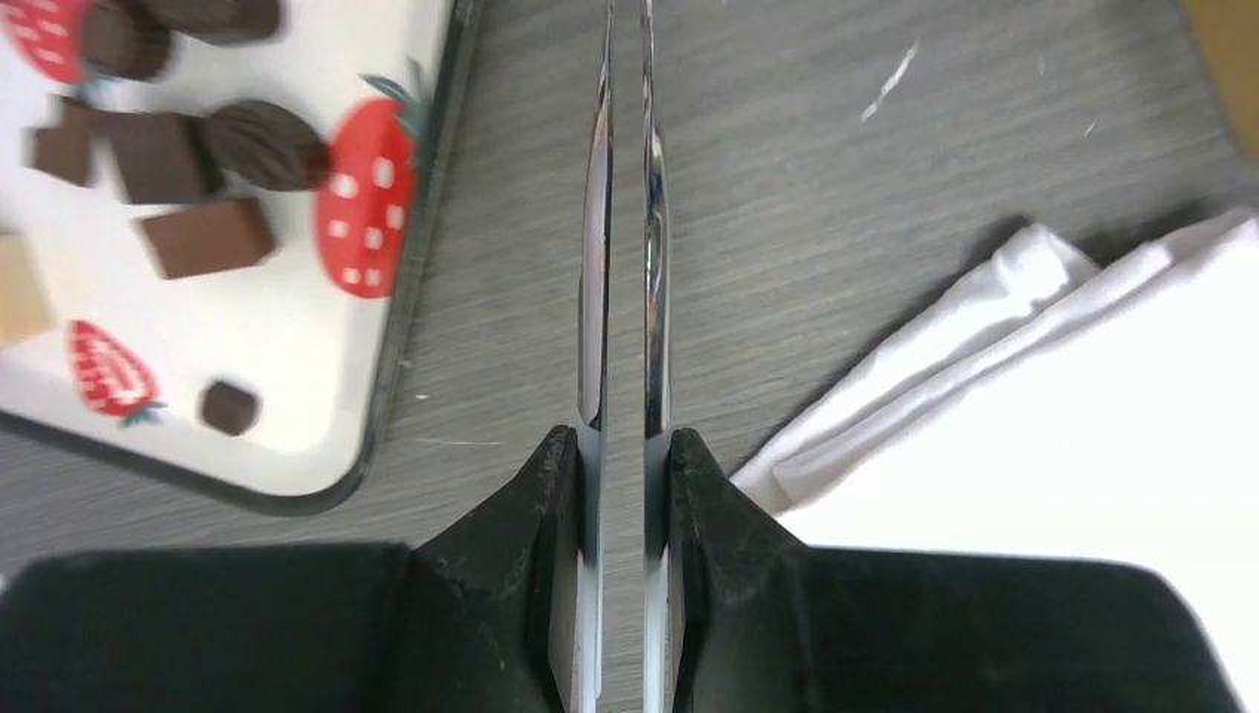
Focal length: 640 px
Of the strawberry tray seen at <207, 378> and the chocolate seen at <269, 147>, the camera is closer to the chocolate.
Width-wise, the chocolate seen at <269, 147> comes in at 1.0 inches.
